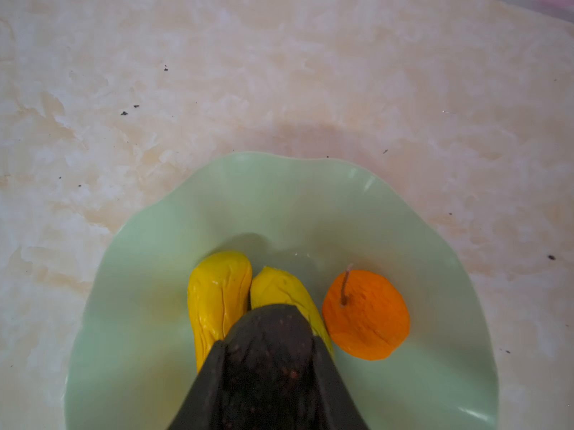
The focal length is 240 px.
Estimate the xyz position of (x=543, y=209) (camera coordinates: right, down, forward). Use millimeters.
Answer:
(213, -5, 224)

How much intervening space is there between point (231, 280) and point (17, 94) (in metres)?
0.245

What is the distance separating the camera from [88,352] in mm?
121

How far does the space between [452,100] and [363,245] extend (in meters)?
0.163

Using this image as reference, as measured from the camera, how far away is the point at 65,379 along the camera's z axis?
165 mm

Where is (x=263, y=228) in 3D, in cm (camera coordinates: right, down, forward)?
(-1.8, 0.9, 17.5)

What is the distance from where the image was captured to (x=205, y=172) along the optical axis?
135 millimetres

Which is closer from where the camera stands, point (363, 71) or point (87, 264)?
point (87, 264)

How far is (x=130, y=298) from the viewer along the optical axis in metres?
0.134

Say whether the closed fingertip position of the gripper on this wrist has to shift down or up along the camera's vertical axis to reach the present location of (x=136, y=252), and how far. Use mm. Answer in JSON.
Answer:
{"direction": "up", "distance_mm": 30}

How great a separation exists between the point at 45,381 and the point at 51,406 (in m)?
0.017

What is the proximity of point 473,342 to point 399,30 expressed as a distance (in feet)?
0.797

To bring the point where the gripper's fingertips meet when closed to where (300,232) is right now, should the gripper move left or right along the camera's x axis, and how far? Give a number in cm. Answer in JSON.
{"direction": "right", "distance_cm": 1.9}

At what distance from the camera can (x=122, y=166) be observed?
19.0 cm

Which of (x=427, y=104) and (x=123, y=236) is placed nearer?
(x=123, y=236)

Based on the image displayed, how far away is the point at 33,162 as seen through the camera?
18.2 centimetres

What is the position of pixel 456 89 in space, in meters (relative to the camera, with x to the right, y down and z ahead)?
(0.150, -0.106, 0.231)

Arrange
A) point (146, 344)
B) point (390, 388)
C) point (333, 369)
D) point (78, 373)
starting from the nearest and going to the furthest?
point (333, 369), point (78, 373), point (146, 344), point (390, 388)

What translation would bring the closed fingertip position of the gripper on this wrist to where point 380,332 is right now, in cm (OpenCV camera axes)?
(6.3, 1.3, 5.0)

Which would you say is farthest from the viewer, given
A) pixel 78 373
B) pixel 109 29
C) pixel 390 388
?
pixel 109 29

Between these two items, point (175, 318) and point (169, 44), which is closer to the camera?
point (175, 318)

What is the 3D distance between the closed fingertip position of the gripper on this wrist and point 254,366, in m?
0.020

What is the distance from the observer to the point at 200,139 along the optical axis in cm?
20.0

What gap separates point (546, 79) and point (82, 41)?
420 mm

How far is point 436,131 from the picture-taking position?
22.4cm

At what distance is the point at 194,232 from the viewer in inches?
5.93

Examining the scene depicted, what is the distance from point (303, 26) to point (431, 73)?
4.82 inches
